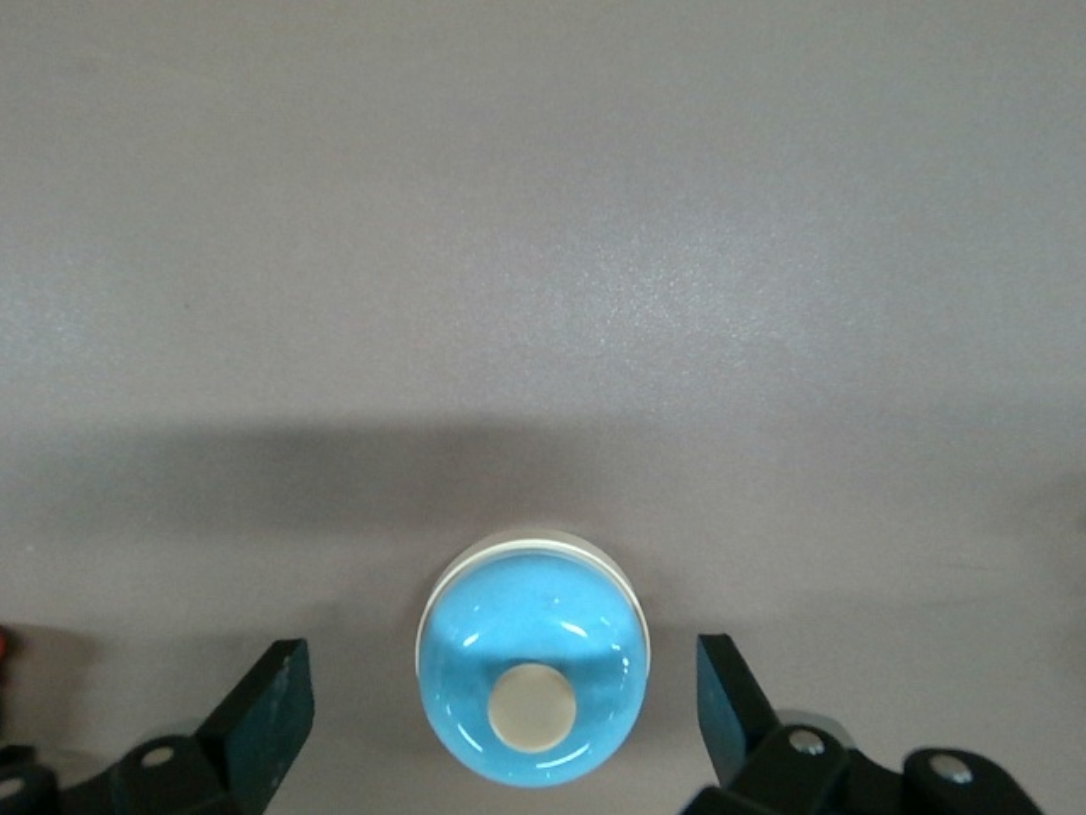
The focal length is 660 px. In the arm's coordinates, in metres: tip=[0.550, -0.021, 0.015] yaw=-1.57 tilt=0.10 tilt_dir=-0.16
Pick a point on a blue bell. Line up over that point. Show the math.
Blue bell: at (530, 634)
Where the gripper would land: (503, 649)
Error right in the picture ~ 0.007 m
Error up in the picture ~ 0.010 m
Picture right, in the arm's axes = (cos(yaw), sin(yaw)) = (cos(-1.57), sin(-1.57)) = (0.001, -1.000)
Picture up, in the arm's axes = (-sin(yaw), cos(yaw)) = (1.000, 0.001)
Move = error right * picture right + error up * picture up = 0.007 * (0.001, -1.000) + 0.010 * (1.000, 0.001) = (0.010, -0.007) m
Target = tip + move = (0.550, -0.021) + (0.010, -0.007) = (0.560, -0.028) m
Length of the move = sqrt(0.010**2 + (-0.007)**2) = 0.012 m
Lined up to begin with (within 0.02 m)? 0.012 < 0.02, so yes
